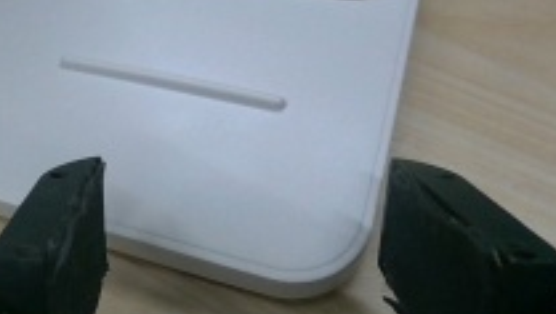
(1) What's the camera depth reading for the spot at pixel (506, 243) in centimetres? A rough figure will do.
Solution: ~7 cm.
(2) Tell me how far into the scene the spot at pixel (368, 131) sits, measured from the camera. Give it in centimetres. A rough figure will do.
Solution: ~12 cm.
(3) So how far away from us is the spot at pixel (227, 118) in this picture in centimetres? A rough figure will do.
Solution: ~13 cm.
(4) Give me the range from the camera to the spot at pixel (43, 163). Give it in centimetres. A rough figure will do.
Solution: ~11 cm.
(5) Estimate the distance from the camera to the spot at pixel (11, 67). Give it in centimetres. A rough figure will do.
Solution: ~14 cm.
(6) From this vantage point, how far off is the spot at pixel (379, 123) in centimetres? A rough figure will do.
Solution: ~13 cm.
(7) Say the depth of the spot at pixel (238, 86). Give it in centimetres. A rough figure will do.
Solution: ~14 cm.
